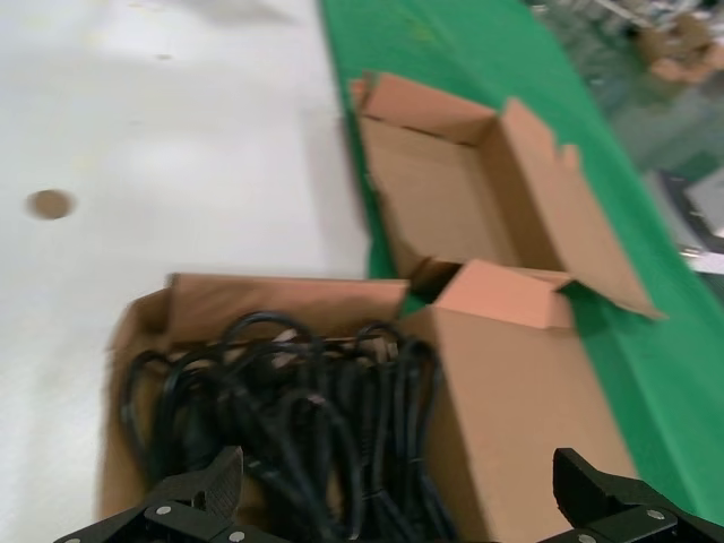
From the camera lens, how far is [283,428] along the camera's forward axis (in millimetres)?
238

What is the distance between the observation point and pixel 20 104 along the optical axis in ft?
1.140

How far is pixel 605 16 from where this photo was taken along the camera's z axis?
4.500 metres

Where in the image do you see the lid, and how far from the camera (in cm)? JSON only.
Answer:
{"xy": [520, 407], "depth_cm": 38.4}

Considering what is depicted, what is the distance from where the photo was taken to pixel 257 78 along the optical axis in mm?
482

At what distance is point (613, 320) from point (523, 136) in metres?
0.271

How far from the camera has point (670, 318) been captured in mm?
589

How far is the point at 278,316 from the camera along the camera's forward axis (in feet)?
0.938

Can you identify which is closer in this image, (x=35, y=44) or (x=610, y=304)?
(x=35, y=44)

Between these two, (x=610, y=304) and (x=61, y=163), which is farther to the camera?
(x=610, y=304)

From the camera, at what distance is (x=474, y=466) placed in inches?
12.23

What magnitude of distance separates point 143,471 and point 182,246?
0.560ft

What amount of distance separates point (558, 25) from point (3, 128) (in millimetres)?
4444

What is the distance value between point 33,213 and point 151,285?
0.095 m

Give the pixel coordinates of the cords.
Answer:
[283, 412]

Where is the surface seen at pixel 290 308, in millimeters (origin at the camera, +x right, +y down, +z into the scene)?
(-52, 24, 314)

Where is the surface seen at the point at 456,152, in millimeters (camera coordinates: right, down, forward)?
(118, -157, 567)

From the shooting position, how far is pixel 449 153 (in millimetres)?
561

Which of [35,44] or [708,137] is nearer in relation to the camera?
[35,44]
